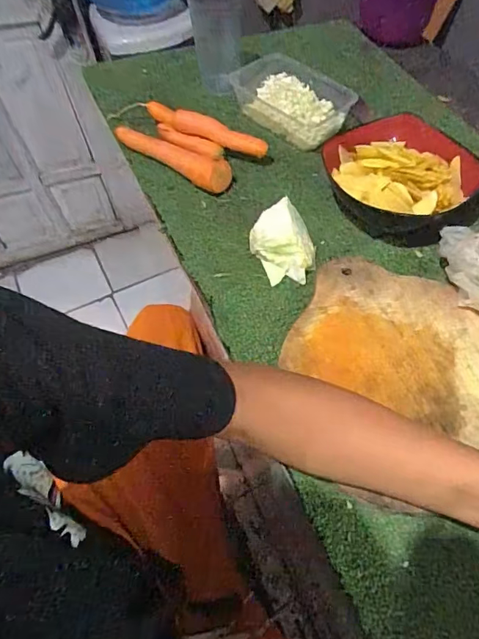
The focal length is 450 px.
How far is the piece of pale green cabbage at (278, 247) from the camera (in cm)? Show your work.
Edges: (262, 211), (305, 283)
Actual span ~ 9.5 cm
Span in the image = sqrt((305 - 262)**2 + (283 - 211)**2) = 84 px
Distance = focal length * actual span / span in the image = 450 * 9.5 / 84 = 50.9 cm
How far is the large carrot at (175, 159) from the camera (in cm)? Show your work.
Edges: (115, 136), (232, 176)
Actual span ~ 16.5 cm
Span in the image = sqrt((232 - 115)**2 + (176 - 136)**2) = 124 px
Distance = focal length * actual span / span in the image = 450 * 16.5 / 124 = 59.9 cm
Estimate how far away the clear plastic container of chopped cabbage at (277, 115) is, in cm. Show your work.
Edges: (240, 67), (340, 129)
Actual span ~ 17.7 cm
Span in the image = sqrt((340 - 240)**2 + (129 - 67)**2) = 118 px
Distance = focal length * actual span / span in the image = 450 * 17.7 / 118 = 67.5 cm
